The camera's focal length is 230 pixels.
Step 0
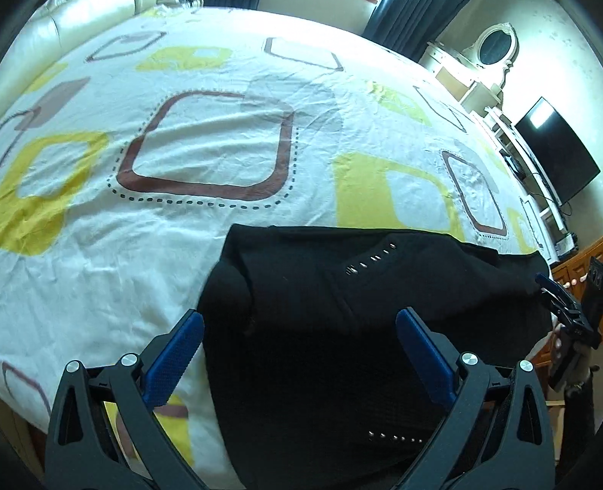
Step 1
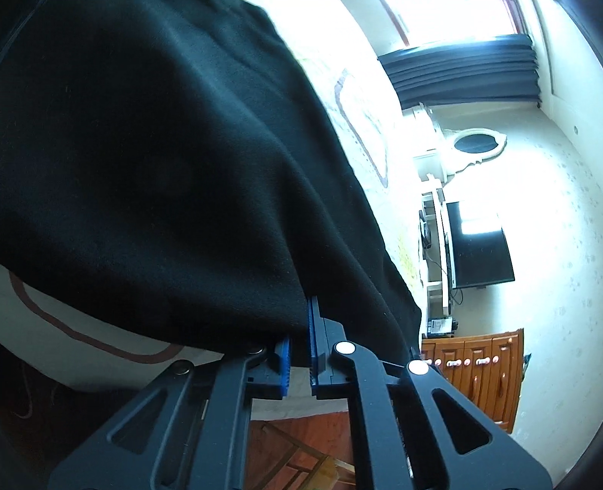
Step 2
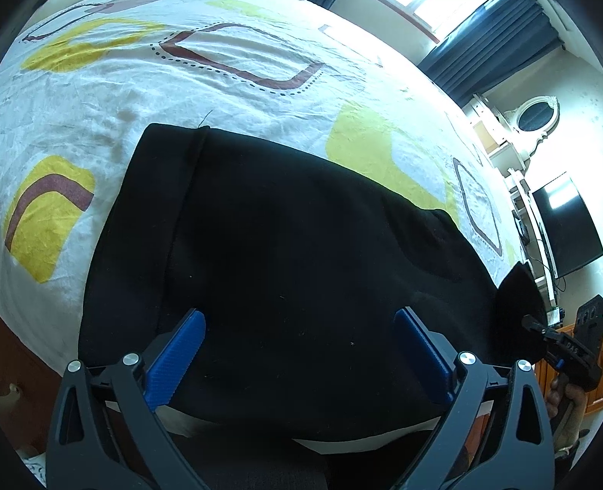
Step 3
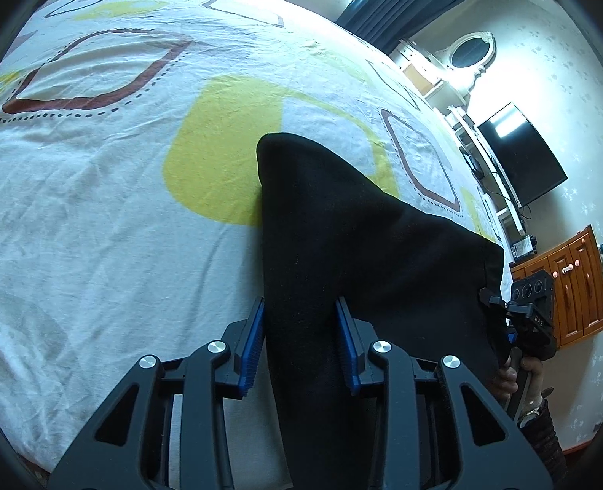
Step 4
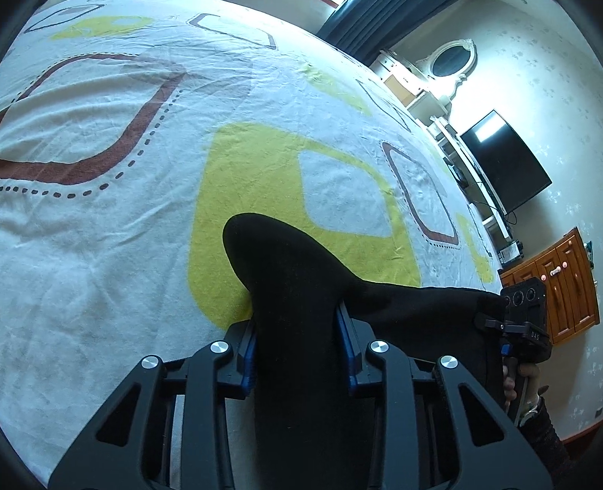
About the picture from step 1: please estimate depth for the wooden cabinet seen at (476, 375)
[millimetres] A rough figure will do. 911 millimetres
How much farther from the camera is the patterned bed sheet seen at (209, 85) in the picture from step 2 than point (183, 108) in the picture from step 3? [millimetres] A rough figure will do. 25 millimetres
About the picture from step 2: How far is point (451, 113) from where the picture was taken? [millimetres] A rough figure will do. 792 millimetres
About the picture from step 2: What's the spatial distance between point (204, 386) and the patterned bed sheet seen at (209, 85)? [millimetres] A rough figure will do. 244 millimetres
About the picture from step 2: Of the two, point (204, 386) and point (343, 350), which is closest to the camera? point (204, 386)
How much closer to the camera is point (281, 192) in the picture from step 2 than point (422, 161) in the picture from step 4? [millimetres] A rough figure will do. 414 millimetres
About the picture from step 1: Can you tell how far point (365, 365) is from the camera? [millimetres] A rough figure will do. 69 millimetres
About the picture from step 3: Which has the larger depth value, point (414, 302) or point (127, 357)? point (414, 302)
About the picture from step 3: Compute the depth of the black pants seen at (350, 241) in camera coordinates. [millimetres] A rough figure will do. 129 millimetres
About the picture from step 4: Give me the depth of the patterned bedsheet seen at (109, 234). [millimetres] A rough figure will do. 97 millimetres
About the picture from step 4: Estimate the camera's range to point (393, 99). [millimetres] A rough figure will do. 935 millimetres
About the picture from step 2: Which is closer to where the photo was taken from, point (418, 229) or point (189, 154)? point (189, 154)
